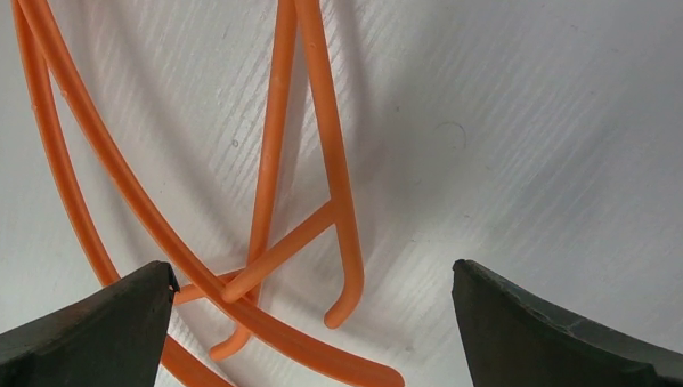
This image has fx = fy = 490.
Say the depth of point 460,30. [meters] About 0.15 meters.
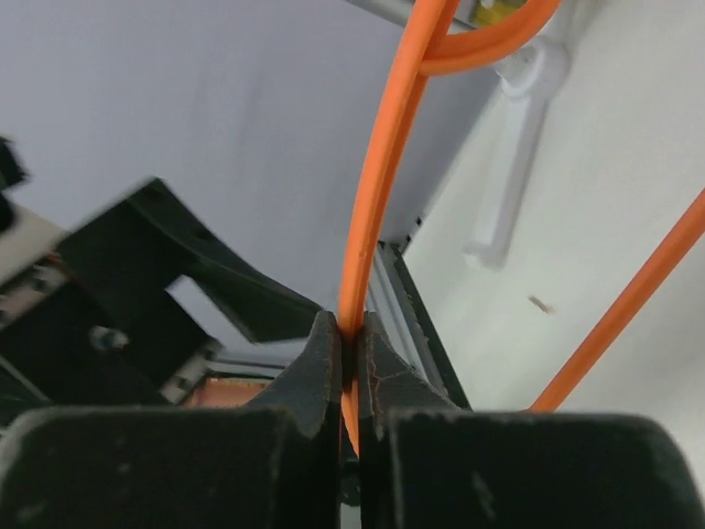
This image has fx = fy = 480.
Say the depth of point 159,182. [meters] About 0.24 meters.
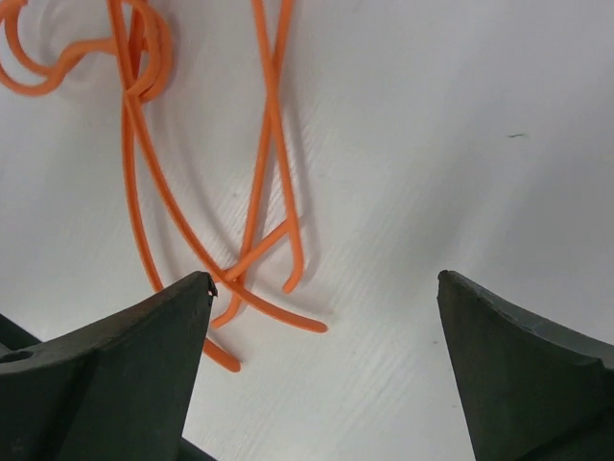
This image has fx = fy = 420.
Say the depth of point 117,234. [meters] About 0.31 meters.
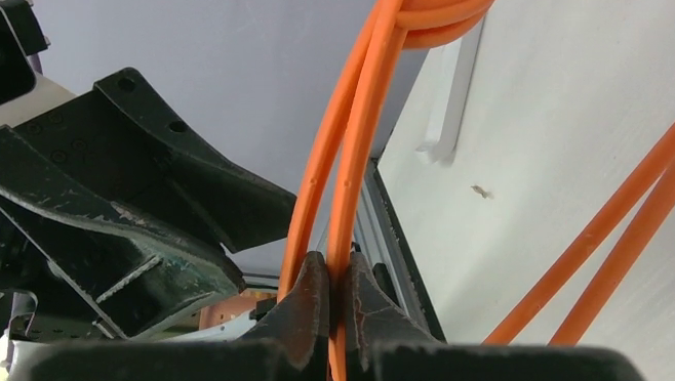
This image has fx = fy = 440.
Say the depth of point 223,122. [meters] About 0.64 meters.
